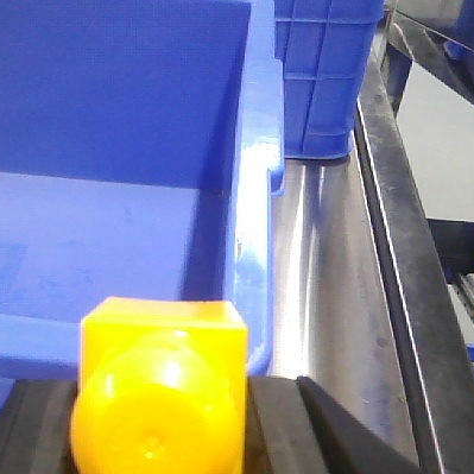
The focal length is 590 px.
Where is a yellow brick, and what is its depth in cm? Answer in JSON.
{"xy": [159, 440], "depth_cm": 9.1}
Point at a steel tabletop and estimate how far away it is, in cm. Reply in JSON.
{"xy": [340, 297], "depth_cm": 44.5}
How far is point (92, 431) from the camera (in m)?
0.092
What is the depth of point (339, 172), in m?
0.571
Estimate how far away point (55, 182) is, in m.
0.544
